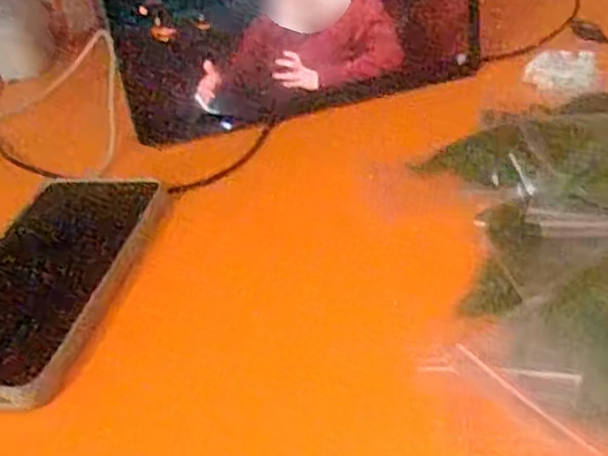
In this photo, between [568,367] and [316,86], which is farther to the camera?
[316,86]

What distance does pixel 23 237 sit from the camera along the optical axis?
0.43 meters

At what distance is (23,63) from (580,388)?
0.52 metres

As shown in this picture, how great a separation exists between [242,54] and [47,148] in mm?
158

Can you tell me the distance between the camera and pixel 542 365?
0.29 m

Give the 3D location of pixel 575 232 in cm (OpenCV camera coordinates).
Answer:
(12.1, 0.2, 33.6)

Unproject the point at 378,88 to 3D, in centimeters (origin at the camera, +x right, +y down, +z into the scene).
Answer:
(5.0, -9.3, 50.7)

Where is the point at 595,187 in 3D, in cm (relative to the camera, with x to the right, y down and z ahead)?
(13.6, -1.9, 35.0)

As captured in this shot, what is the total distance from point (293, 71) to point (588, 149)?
19.6cm

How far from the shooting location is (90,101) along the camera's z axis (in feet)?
1.86

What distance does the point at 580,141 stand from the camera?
0.38 meters

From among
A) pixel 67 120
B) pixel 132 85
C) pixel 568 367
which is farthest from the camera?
pixel 67 120

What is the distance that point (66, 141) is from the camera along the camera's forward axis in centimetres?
54.6

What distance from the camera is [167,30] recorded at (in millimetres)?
456

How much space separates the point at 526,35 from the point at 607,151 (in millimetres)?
181

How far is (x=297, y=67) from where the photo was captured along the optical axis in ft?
1.60

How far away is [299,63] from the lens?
48.6 cm

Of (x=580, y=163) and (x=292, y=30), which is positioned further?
(x=292, y=30)

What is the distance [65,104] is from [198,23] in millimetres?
152

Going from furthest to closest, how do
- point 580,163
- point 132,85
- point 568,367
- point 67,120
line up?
point 67,120 → point 132,85 → point 580,163 → point 568,367

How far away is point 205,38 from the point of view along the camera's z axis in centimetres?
46.5

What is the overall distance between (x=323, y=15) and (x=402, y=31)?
0.181ft
